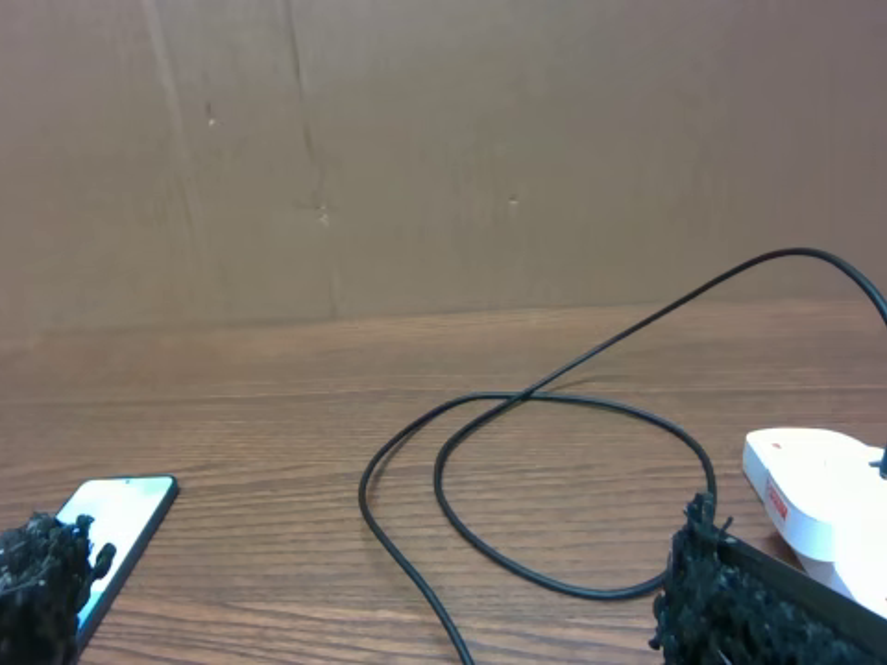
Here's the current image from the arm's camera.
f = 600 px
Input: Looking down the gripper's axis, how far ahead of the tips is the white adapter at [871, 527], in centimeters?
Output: 13.0 cm
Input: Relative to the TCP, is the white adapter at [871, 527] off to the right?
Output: Yep
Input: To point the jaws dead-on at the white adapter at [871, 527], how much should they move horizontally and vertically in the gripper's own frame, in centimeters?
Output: Right 21.3 cm and down 11.5 cm
